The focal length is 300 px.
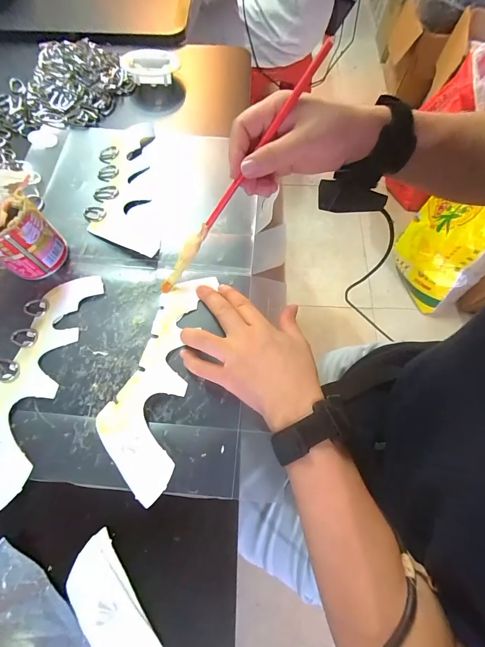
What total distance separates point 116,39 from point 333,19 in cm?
85.6

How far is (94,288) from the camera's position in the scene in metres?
0.328

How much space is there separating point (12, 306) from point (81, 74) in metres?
0.360

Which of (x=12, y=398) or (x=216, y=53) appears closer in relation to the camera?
(x=12, y=398)

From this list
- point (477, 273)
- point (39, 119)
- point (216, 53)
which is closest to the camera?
point (39, 119)

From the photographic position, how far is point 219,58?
1.658ft

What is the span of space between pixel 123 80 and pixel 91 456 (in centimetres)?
52.2

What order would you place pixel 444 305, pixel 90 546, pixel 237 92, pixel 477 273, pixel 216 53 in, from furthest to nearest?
pixel 444 305 → pixel 477 273 → pixel 237 92 → pixel 216 53 → pixel 90 546

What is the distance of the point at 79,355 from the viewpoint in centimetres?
30.6

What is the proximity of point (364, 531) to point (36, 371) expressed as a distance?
316 millimetres

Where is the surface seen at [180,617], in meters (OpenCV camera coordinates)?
(-0.047, 0.222, 0.229)

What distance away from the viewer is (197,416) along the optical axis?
11.20 inches

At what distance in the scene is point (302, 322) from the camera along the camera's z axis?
114.7 centimetres

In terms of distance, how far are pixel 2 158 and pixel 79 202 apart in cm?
12.0

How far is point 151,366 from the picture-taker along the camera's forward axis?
297mm

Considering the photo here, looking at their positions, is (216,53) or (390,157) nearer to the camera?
(390,157)

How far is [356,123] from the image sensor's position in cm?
24.3

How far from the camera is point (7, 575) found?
0.770 feet

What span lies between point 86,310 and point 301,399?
240 millimetres

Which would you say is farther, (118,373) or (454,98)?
(454,98)

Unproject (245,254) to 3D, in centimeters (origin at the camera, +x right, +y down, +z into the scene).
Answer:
(0.4, -8.0, 35.1)

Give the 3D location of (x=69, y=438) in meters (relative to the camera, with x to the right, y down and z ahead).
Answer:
(-0.156, 0.103, 0.272)

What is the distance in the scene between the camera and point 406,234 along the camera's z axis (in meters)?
1.033
